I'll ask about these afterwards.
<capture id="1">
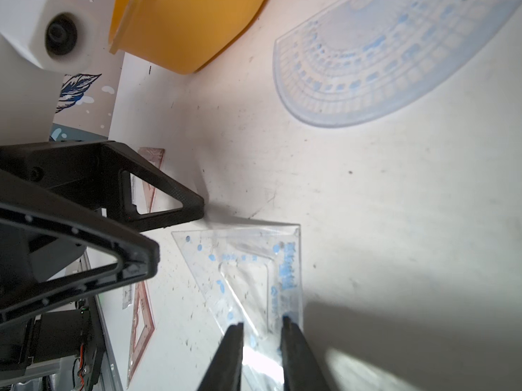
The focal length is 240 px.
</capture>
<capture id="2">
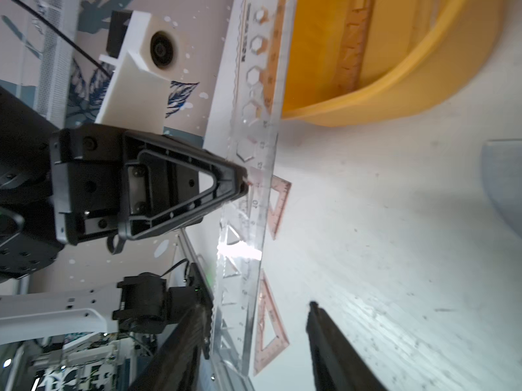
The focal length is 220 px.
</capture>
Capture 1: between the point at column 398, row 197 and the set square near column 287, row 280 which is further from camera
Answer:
the set square near column 287, row 280
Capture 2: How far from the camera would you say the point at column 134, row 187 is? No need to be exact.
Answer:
5 inches
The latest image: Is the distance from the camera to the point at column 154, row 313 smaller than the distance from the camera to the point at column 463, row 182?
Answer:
nope
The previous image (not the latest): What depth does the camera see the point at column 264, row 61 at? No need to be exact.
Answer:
6 inches
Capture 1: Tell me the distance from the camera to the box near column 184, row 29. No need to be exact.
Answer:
6 inches
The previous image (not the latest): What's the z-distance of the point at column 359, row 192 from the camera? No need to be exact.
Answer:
3 inches
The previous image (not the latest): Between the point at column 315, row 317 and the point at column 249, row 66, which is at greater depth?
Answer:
the point at column 249, row 66
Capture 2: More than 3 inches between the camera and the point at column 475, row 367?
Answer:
yep
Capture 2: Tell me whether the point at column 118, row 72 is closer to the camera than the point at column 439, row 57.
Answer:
nope
